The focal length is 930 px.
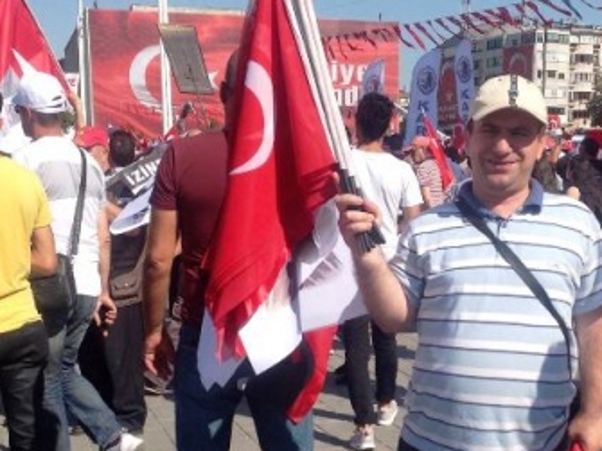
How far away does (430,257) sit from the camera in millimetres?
2483

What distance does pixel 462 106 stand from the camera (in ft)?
44.0

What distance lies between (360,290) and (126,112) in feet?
115

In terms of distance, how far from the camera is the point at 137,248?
597cm

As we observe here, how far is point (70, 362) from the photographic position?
4.91 m

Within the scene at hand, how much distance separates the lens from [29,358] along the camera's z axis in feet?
12.6

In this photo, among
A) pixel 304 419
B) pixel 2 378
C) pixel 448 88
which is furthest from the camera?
pixel 448 88

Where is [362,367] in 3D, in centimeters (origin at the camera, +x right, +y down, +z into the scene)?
(36, 84, 548)

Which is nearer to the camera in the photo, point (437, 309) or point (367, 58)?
point (437, 309)

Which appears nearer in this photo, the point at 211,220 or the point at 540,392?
the point at 540,392

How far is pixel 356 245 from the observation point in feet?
7.56

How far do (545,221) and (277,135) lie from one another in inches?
30.0

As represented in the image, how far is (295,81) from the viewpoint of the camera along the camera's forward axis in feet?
8.16

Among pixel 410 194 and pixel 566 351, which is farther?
pixel 410 194

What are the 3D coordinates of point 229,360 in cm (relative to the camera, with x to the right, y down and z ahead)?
(-20, 38, 266)

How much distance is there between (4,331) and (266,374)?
1.28 metres

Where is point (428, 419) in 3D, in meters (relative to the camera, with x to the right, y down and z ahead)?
(0.34, 0.52, 2.49)

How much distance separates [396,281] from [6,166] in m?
1.92

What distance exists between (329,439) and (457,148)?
31.3ft

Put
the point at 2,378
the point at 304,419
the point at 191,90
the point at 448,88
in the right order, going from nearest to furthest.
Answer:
1. the point at 304,419
2. the point at 2,378
3. the point at 191,90
4. the point at 448,88

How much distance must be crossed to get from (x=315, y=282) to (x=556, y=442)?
31.6 inches

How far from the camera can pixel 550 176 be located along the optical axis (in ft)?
27.4

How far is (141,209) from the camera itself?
14.5ft
